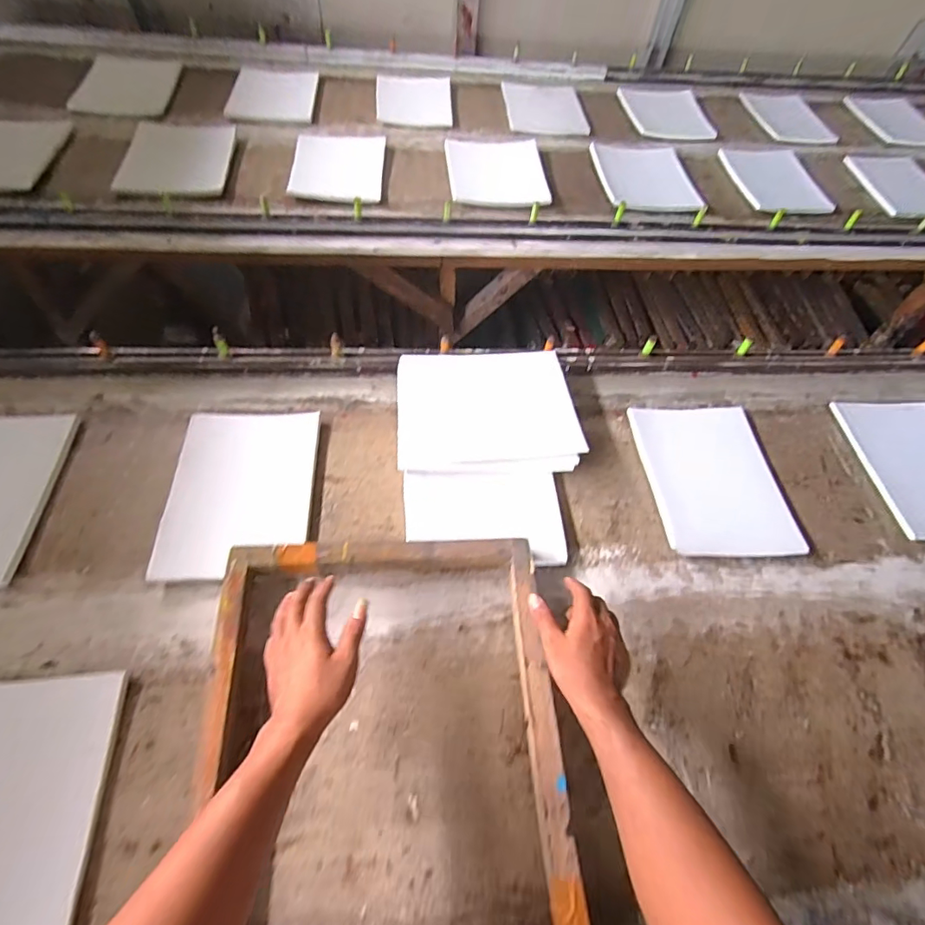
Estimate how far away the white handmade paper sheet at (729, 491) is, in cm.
83.9
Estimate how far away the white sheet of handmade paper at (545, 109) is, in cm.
139.9
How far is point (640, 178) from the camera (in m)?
1.270
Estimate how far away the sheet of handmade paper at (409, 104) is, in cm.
138.9
